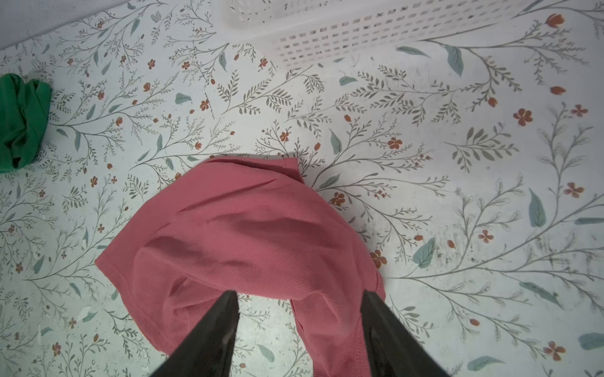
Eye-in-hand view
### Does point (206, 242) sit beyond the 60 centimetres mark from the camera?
No.

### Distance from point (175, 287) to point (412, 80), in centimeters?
38.9

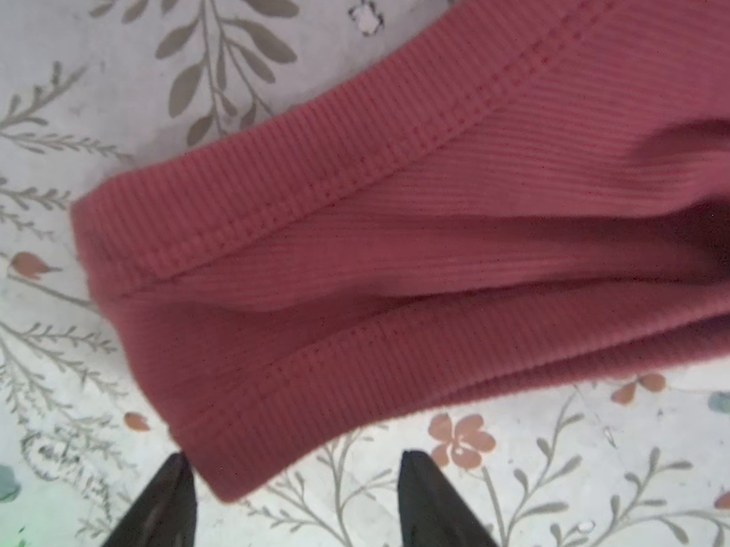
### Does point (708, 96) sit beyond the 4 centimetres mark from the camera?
Yes.

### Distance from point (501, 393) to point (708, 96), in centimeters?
7.0

